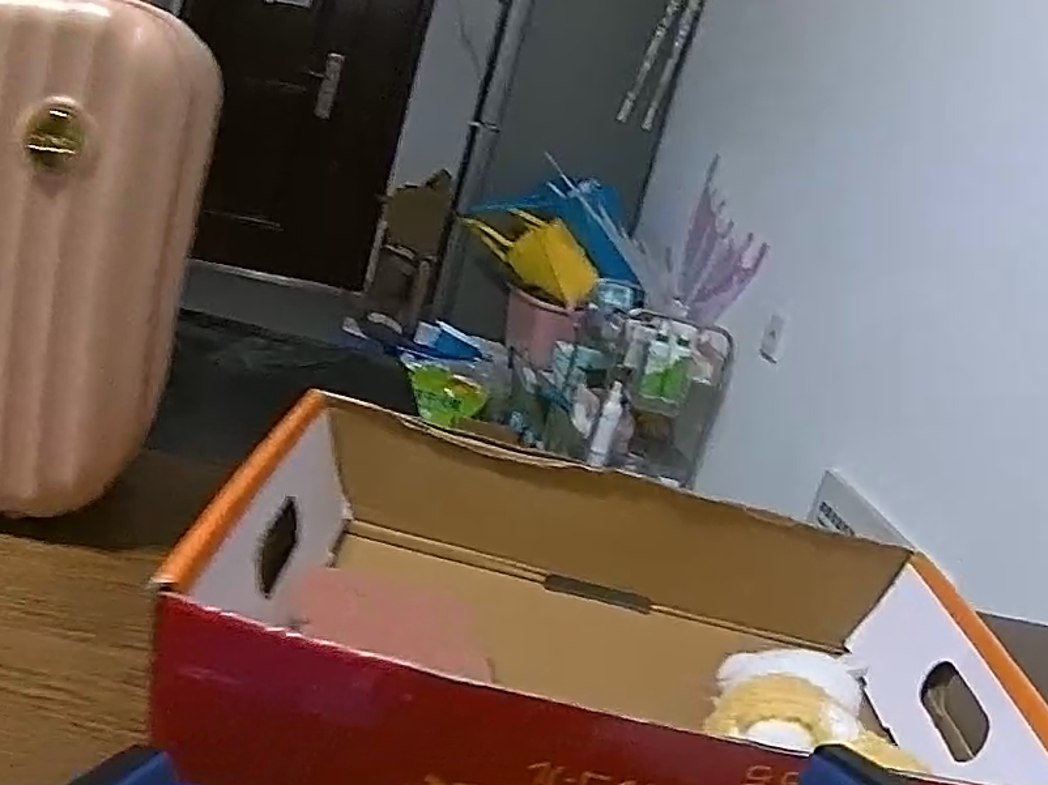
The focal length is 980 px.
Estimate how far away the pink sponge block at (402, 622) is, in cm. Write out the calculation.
Real size ≈ 7.2 cm
Opposite edges: (291, 592), (479, 643)
Apparent size = √((479 − 291)² + (643 − 592)²) = 195 px
Distance = focal length × real size / apparent size = 980 × 7.2 / 195 = 36.2 cm
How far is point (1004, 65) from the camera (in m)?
1.158
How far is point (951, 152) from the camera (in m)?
1.287
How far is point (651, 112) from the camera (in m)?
2.750
